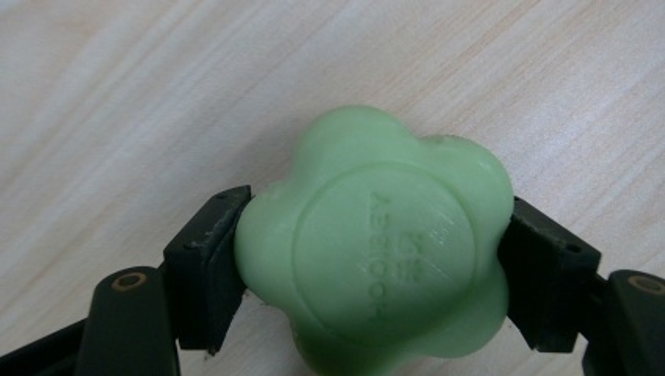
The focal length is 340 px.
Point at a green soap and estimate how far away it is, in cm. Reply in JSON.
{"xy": [367, 237], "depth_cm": 6.9}
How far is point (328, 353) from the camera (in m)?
0.075
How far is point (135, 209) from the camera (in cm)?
11.1
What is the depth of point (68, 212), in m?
0.111
